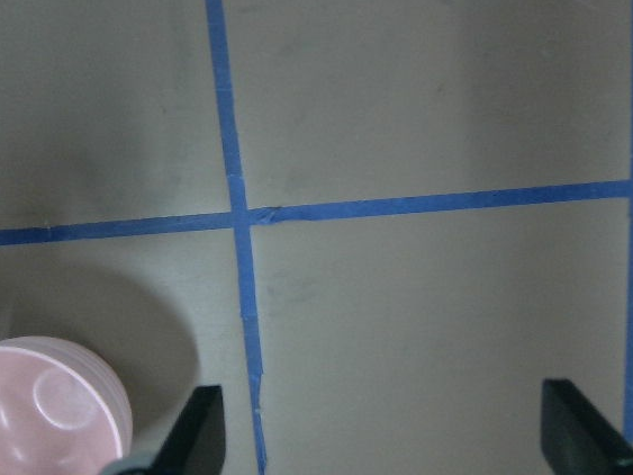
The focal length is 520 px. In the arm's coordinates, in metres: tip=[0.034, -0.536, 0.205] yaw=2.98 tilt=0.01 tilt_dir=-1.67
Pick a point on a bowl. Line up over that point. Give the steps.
Bowl: at (54, 410)
Going straight down, the gripper lands at: (360, 260)
Gap right in the image ≈ -0.226 m
Gap up in the image ≈ -0.107 m
Image right, in the arm's axes = (cos(yaw), sin(yaw)) = (cos(2.98), sin(2.98)) = (-0.987, 0.161)
Image up, in the arm's axes = (-sin(yaw), cos(yaw)) = (-0.161, -0.987)
Move = gap right * image right + gap up * image up = -0.226 * (-0.987, 0.161) + (-0.107) * (-0.161, -0.987) = (0.240, 0.069) m
Goal = tip + move = (0.034, -0.536) + (0.240, 0.069) = (0.274, -0.467) m
Distance to move = sqrt(0.240^2 + 0.069^2) = 0.250 m
Lined up already (within 0.02 m)? 0.250 >= 0.02, so no
